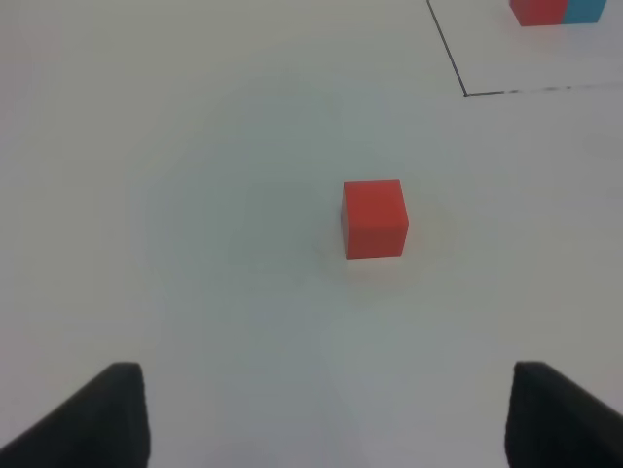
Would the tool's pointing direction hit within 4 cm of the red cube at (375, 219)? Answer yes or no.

No

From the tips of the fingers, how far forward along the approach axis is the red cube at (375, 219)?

Close to 245 mm.

